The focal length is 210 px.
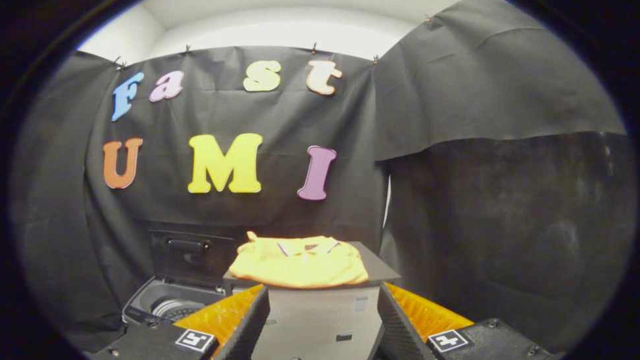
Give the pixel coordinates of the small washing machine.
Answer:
(164, 304)

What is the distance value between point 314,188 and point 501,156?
2.633ft

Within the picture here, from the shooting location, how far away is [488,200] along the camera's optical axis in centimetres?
46.7

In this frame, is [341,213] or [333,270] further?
[341,213]

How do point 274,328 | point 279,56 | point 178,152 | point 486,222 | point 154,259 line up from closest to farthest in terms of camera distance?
point 274,328 → point 486,222 → point 154,259 → point 178,152 → point 279,56

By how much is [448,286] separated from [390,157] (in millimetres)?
651

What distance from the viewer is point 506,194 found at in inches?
16.02

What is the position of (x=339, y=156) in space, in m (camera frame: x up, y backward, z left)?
(0.133, -1.037, -0.096)

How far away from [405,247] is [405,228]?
0.10 meters

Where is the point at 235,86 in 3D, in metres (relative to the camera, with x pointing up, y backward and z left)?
(0.574, -0.939, 0.436)

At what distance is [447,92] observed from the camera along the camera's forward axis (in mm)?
550

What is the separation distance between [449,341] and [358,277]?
0.37 metres

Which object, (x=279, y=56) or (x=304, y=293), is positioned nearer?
(x=304, y=293)

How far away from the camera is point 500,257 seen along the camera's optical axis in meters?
0.39

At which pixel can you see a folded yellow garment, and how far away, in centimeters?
[298, 261], 45.1 centimeters

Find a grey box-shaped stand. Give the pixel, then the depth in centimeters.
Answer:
(321, 341), 36.9 centimeters

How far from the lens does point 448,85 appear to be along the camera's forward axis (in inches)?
21.28

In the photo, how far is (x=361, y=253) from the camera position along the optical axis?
0.55 meters

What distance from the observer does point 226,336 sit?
0.217 feet

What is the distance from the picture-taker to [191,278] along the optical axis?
58.5cm
